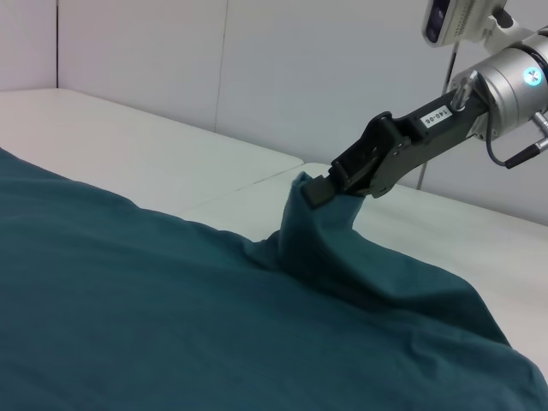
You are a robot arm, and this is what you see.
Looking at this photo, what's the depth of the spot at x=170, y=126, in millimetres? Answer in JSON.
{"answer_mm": 958}

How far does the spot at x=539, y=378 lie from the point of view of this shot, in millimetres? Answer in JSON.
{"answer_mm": 370}

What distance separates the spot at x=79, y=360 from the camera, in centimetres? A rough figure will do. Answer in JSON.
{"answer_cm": 33}

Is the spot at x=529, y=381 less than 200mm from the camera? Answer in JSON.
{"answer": false}

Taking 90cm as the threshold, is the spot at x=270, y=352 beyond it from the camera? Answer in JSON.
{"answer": false}

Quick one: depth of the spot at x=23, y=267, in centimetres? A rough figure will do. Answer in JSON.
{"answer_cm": 43}

